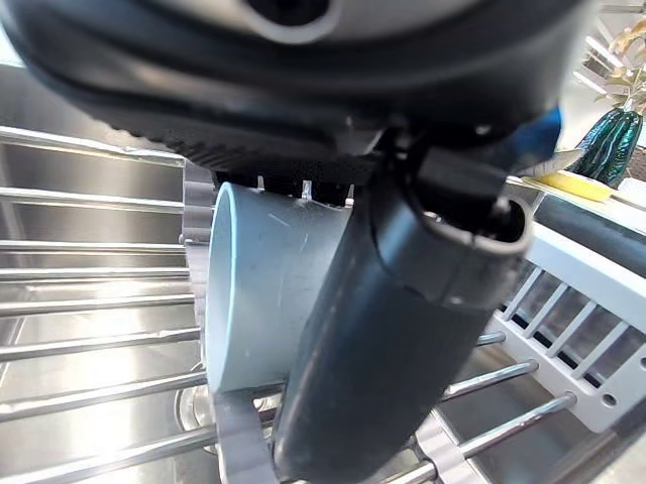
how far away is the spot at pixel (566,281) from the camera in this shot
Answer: It's about 8.7 inches away.
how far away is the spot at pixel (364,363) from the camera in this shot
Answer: It's about 2.4 inches away.
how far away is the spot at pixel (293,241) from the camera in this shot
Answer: It's about 3.7 inches away.
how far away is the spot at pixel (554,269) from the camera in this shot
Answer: It's about 9.0 inches away.
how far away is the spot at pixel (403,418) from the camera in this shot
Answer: It's about 2.7 inches away.
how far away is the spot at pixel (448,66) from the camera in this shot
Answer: It's about 1.7 inches away.
